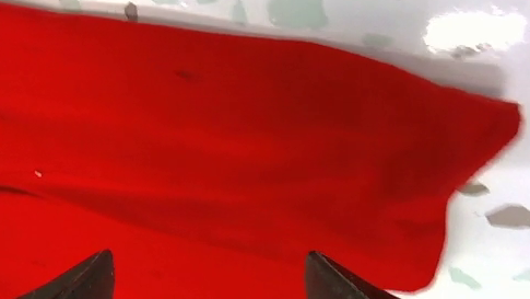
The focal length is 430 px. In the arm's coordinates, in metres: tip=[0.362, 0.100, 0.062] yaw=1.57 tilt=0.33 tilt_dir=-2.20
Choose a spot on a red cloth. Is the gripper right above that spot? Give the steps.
Red cloth: pixel (30, 141)
Spot straight below the gripper: (240, 177)
Error right in the image ≈ -0.102 m
Error up in the image ≈ 0.004 m
Image right, in the arm's axes = (cos(yaw), sin(yaw)) = (cos(1.57), sin(1.57)) = (0.001, 1.000)
Image up, in the arm's axes = (-sin(yaw), cos(yaw)) = (-1.000, 0.001)
Move = error right × image right + error up × image up = -0.102 × (0.001, 1.000) + 0.004 × (-1.000, 0.001) = (-0.004, -0.102) m
Target = tip + move = (0.362, 0.100) + (-0.004, -0.102) = (0.358, -0.002) m
Distance to move = √((-0.004)² + (-0.102)²) = 0.102 m
Lined up (within 0.02 m)? 0.102 ≥ 0.02, so no
